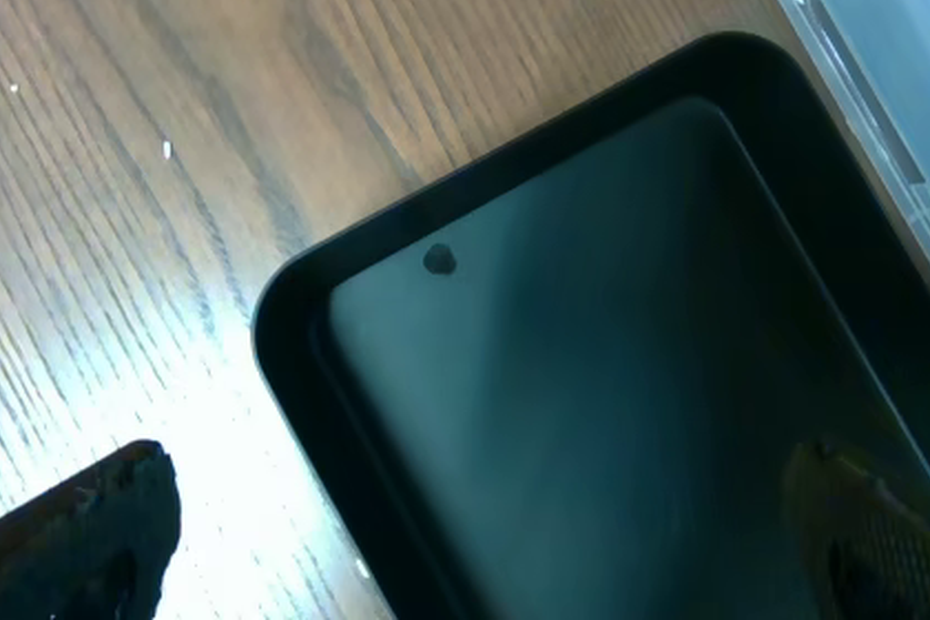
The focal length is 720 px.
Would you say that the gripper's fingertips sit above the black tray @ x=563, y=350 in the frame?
No.

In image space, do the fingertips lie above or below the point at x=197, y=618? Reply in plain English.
The fingertips appear above the point at x=197, y=618 in the photo.

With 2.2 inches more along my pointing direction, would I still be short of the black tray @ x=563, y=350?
Yes

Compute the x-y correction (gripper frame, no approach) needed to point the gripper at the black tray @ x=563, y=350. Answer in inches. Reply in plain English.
Go 1.2 inches to the right and 3.1 inches down.

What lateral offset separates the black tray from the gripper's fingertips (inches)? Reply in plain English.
Roughly 1.2 inches to the right.

